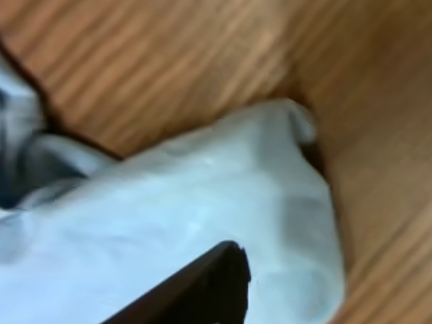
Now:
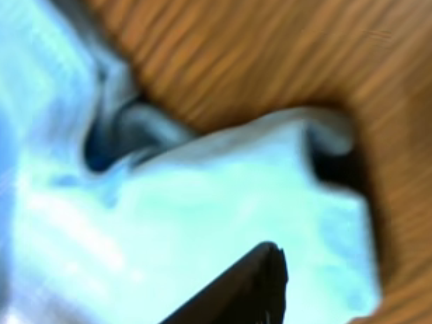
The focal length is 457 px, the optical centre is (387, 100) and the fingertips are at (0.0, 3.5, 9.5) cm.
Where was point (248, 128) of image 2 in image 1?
[214, 126]
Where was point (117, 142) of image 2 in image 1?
[22, 178]
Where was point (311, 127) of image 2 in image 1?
[291, 111]
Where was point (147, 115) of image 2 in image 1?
[59, 146]
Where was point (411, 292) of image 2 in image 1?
[366, 289]
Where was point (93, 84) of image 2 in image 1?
out of view
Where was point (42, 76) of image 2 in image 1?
out of view
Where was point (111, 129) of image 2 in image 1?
[17, 163]
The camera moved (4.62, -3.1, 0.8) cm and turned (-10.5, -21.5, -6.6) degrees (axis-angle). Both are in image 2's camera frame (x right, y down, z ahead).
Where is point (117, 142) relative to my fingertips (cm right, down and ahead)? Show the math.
In image 1: (22, 178)
Lens distortion: small
With the camera's turn undone = (22, 178) rotated by (10.5, 21.5, 6.6) degrees = (247, 61)
Shift in x = 247 - 117 = 130 px
Pixels from centre = 247 - 387 = -140 px
Depth = (focal length * move right - pixels from centre * move ahead) / shift = (457 * 4.62 - (-140) * 0.8) / 130 = (2111.34 - (-112)) / 130 = 2223.34 / 130 = 17.1 cm
Right of the camera = (x - centre x) * depth / focal length = (117 - 387) * 17.1 / 457 = -10.1 cm
Down from the camera = (y - centre y) * depth / focal length = (142 - 100) * 17.1 / 457 = 1.6 cm
Offset = (right, down, depth) - fingertips = (-10.1, 1.6, 17.1) - (0.0, 3.5, 9.5) = (-10.1, -1.9, 7.6) cm
Between the fingers? no
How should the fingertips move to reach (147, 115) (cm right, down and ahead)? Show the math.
In image 1: (59, 146)
Lens distortion: small
With the camera's turn undone = (59, 146) rotated by (10.5, 21.5, 6.6) degrees = (273, 38)
Shift in x = 273 - 147 = 126 px
Pixels from centre = 273 - 387 = -114 px
Depth = (focal length * move right - pixels from centre * move ahead) / shift = (457 * 4.62 - (-114) * 0.8) / 126 = (2111.34 - (-91.2)) / 126 = 2202.54 / 126 = 17.5 cm
Right of the camera = (x - centre x) * depth / focal length = (147 - 387) * 17.5 / 457 = -9.2 cm
Down from the camera = (y - centre y) * depth / focal length = (115 - 100) * 17.5 / 457 = 0.6 cm
Offset = (right, down, depth) - fingertips = (-9.2, 0.6, 17.5) - (0.0, 3.5, 9.5) = (-9.2, -2.9, 8.0) cm
Between the fingers? no
